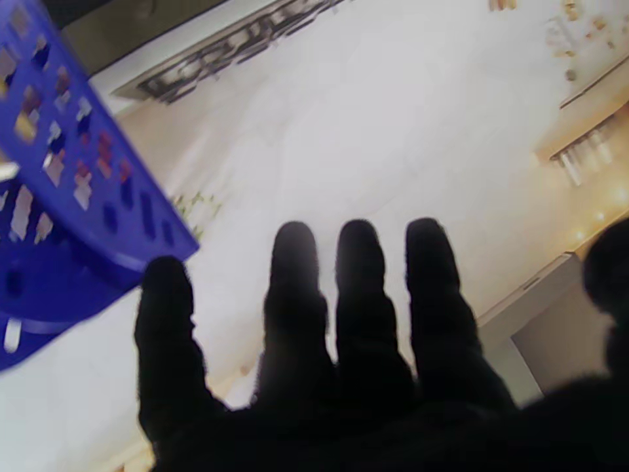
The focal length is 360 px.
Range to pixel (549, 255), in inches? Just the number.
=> 19.1
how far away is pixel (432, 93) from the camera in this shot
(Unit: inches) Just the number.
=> 18.3
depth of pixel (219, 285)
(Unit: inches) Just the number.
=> 20.1
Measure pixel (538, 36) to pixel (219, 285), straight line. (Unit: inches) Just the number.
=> 21.6
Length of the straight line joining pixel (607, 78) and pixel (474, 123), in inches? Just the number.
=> 7.8
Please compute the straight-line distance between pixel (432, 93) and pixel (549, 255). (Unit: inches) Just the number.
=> 10.6
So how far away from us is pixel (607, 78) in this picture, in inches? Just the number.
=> 18.9
